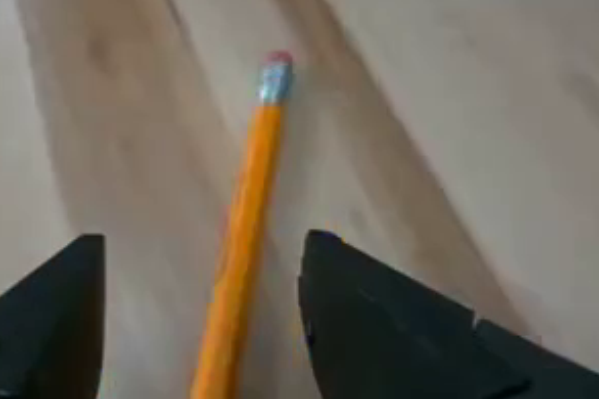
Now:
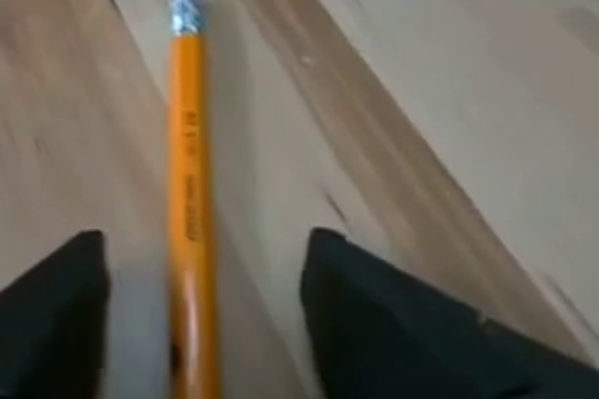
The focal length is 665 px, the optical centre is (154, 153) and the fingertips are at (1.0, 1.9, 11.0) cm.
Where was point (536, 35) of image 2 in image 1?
[535, 94]
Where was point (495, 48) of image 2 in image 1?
[499, 104]
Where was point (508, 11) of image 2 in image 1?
[514, 71]
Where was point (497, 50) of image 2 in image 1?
[500, 106]
